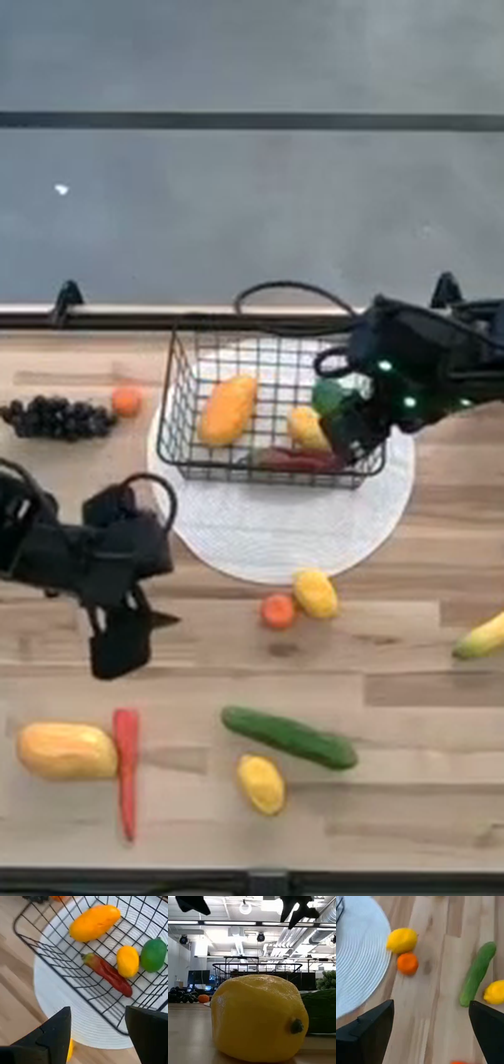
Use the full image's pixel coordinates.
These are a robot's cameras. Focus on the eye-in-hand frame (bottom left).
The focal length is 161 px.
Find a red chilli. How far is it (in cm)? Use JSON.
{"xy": [108, 974], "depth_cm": 33.4}
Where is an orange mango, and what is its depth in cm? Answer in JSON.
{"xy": [95, 922], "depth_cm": 33.3}
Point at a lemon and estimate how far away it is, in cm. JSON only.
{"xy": [127, 960], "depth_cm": 31.5}
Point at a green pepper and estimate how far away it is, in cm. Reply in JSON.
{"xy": [154, 954], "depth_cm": 30.6}
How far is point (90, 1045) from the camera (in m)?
0.353
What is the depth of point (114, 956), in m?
0.367
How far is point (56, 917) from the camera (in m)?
0.417
